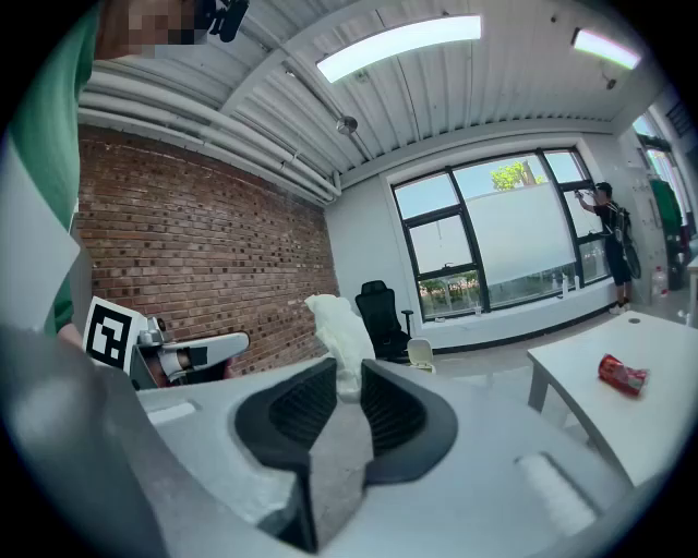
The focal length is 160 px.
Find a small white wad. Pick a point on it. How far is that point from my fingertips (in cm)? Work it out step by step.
Where the fingertips would meet: at (341, 356), depth ~ 10.7 cm
Small white wad: at (337, 327), depth ~ 11.0 cm
Forward = object depth - fingertip depth = 11.0 - 10.7 = 0.3 cm
Right of the fingertips ~ -0.3 cm
Down from the fingertips ~ -2.0 cm
Total distance = sqrt(forward**2 + right**2 + down**2) = sqrt(0.3**2 + (-0.3)**2 + (-2.0)**2) = 2.0 cm
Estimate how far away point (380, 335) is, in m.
2.021
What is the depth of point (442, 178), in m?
2.107
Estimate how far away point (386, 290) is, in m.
2.139
